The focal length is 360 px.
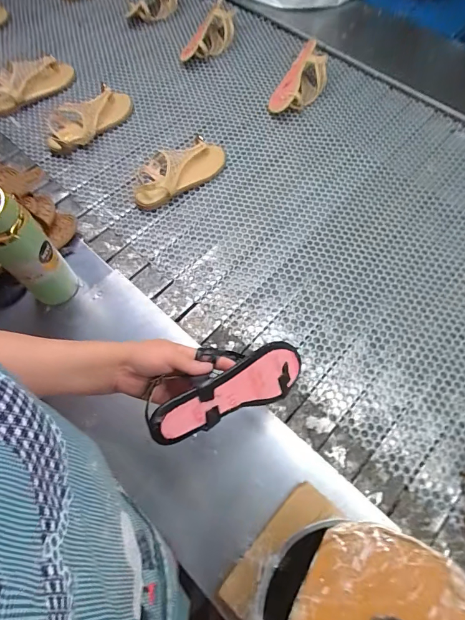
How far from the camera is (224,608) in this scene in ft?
1.527

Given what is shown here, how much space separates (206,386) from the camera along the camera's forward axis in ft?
1.296

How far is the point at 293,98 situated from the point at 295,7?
38.4 cm

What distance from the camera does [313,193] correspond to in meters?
0.772

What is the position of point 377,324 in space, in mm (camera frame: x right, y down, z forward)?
(264, 27, 647)

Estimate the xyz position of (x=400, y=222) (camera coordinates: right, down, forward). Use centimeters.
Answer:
(35.1, -18.3, 74.3)

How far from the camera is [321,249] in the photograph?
0.715 meters

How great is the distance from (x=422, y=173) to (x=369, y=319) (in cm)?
39.2

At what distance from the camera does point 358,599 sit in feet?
1.318

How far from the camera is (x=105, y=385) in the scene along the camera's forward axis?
40.9 cm

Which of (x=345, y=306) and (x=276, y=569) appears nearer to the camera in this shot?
(x=276, y=569)

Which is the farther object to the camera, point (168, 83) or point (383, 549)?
point (168, 83)

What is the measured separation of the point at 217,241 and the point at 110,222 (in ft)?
0.757

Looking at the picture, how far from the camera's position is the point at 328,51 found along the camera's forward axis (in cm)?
92.0

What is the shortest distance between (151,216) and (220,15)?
1.909ft

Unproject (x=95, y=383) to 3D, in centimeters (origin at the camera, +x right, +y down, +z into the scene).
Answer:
(-15.6, 8.4, 40.6)

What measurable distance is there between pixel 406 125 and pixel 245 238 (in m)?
0.508

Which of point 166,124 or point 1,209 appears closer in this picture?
point 1,209

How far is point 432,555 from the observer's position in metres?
0.413

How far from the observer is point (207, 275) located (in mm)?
695

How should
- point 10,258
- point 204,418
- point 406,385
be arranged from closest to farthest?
point 204,418, point 10,258, point 406,385

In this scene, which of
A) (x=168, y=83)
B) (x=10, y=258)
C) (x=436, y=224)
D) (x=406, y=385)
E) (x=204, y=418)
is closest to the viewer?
(x=204, y=418)

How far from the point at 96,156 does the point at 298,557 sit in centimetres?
85.2
